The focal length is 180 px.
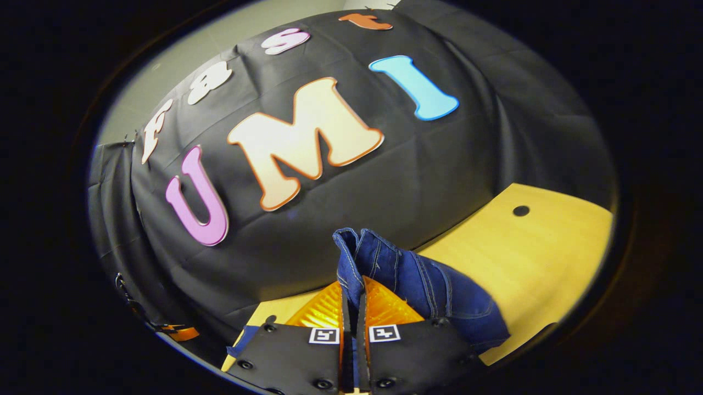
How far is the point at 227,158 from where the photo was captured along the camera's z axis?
0.329m

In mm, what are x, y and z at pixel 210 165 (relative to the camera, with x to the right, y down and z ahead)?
(-352, -103, 320)

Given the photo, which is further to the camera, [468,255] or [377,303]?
[468,255]

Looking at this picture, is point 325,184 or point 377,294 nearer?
point 377,294

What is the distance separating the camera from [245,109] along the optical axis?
30.4 cm

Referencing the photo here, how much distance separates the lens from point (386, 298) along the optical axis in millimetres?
89

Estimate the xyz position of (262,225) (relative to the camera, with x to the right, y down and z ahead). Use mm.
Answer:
(-219, 65, 384)

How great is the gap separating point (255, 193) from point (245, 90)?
30.9 cm

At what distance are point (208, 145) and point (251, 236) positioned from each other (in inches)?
11.34

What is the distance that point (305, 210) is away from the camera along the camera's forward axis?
392 mm

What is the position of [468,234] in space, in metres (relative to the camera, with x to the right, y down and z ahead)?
(0.284, 0.090, 0.352)

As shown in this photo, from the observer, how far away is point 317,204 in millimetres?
391

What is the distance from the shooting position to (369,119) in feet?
1.160

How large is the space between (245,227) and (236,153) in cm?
20.9

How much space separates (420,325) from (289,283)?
19.36 inches

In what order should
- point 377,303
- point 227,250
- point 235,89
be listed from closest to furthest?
1. point 377,303
2. point 235,89
3. point 227,250

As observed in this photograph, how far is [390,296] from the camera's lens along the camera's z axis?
9.2 centimetres

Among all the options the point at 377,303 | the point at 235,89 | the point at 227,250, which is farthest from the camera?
the point at 227,250

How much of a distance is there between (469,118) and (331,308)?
56.6 cm

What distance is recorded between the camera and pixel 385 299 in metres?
0.089

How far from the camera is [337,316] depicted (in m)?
0.074

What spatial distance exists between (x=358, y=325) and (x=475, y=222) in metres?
0.448
